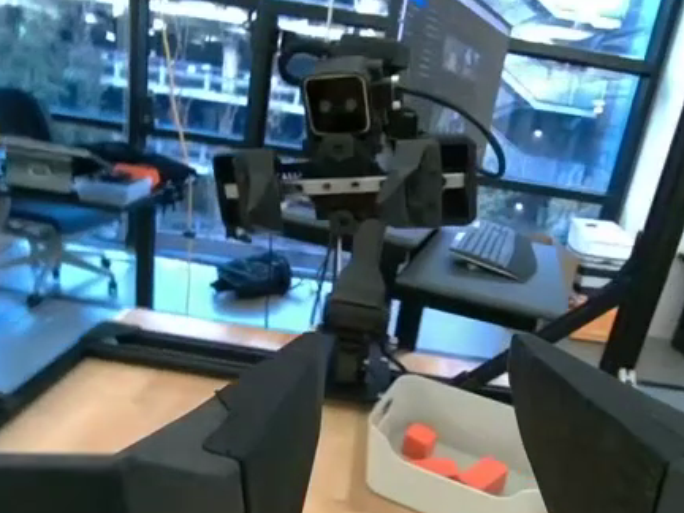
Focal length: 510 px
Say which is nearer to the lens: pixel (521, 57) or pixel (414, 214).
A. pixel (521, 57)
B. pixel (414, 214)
B
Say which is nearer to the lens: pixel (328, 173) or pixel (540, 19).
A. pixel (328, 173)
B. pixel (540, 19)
A
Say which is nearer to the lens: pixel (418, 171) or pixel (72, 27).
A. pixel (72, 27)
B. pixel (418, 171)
B
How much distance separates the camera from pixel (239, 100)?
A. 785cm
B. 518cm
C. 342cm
C
